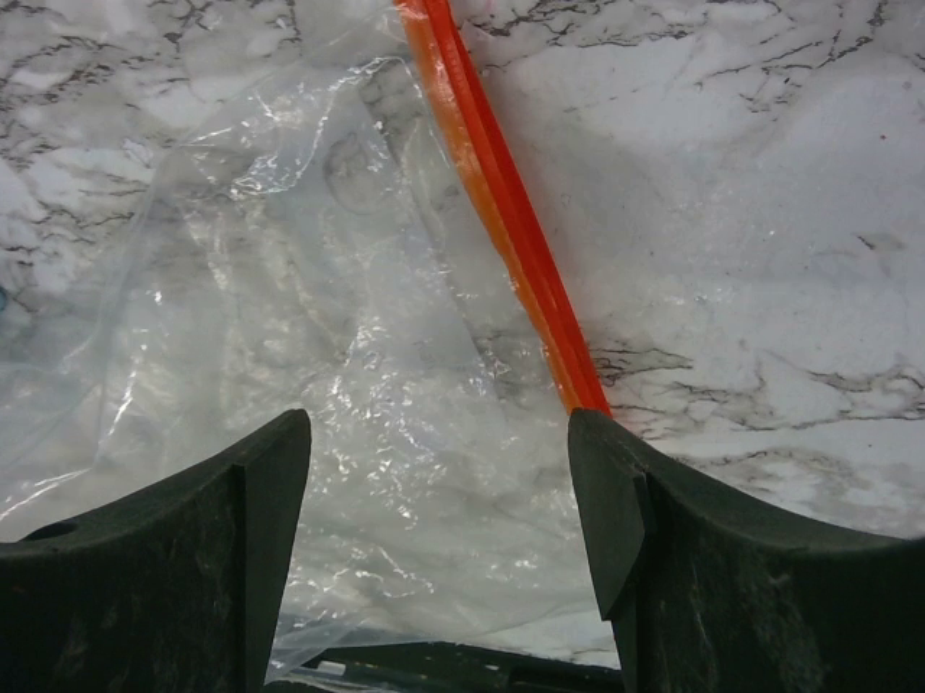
Input: Along the gripper's pointing direction, how far is the fingertip plane from the flat zip-top bag @ <260, 318>? [mm] Return JSON.
Output: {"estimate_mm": 75}
Input: How far should you strafe to line up with the flat zip-top bag @ <260, 318>? [mm] Return JSON. Positive means right.
Output: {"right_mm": -74}
